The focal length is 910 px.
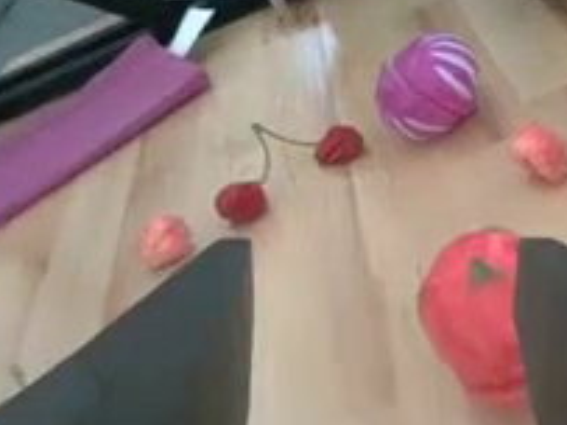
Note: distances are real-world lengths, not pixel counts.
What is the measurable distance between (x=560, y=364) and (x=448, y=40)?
1.216ft

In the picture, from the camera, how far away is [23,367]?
45.6cm

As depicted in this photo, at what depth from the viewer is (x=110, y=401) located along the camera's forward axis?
0.068 meters

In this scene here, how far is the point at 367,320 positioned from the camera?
0.371 m

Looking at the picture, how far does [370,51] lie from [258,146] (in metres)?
0.102

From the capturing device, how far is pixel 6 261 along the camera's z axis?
0.559 metres

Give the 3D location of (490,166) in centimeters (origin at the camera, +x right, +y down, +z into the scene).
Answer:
(9.6, -2.2, 41.9)

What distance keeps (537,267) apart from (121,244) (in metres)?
0.432

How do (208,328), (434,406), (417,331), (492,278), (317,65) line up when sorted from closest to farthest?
(208,328)
(492,278)
(434,406)
(417,331)
(317,65)

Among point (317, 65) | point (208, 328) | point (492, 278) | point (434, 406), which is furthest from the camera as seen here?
point (317, 65)

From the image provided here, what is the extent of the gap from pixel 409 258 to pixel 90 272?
0.194 m

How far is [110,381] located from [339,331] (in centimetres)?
30.7

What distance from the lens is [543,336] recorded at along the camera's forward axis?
0.098m

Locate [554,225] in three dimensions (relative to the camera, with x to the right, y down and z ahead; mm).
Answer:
(110, 5, 367)

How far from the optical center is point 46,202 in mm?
604

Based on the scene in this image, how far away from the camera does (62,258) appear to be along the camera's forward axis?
20.90 inches

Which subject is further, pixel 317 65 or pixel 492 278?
pixel 317 65

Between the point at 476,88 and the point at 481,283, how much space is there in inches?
8.43

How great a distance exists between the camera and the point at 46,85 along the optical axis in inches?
30.14

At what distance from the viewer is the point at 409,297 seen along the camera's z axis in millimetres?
371

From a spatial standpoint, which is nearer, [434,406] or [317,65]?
[434,406]

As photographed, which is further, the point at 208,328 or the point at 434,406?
the point at 434,406

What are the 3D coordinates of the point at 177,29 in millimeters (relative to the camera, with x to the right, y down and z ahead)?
(-85, -148, 727)
